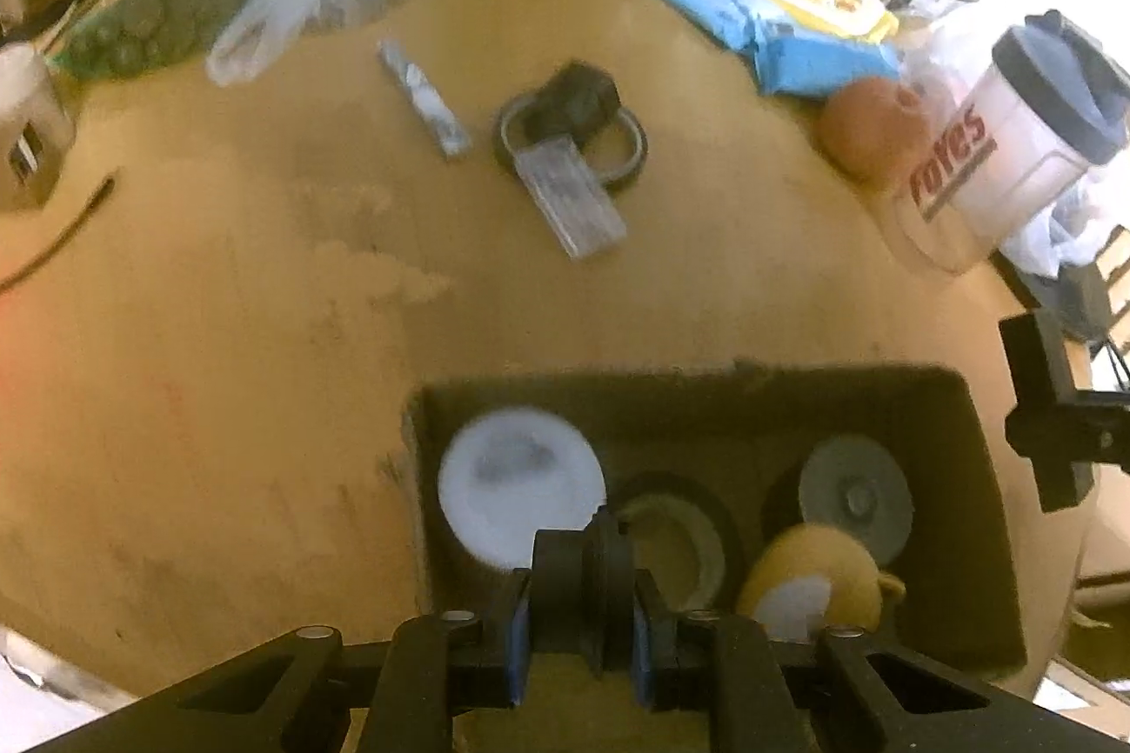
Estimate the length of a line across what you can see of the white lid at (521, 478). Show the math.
True size ~ 5.4 cm
Opposite edges: (451, 530), (581, 435)
Size in the image = sqrt((581 - 451)**2 + (530 - 435)**2) = 161 px
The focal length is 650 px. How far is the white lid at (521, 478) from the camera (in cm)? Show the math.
Distance = focal length * true size / size in the image = 650 * 5.4 / 161 = 21.8 cm
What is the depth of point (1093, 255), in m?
0.347
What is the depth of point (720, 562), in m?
0.264
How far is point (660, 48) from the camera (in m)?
0.407
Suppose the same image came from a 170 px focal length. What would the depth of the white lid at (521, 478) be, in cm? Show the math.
Distance = focal length * true size / size in the image = 170 * 5.4 / 161 = 5.7 cm
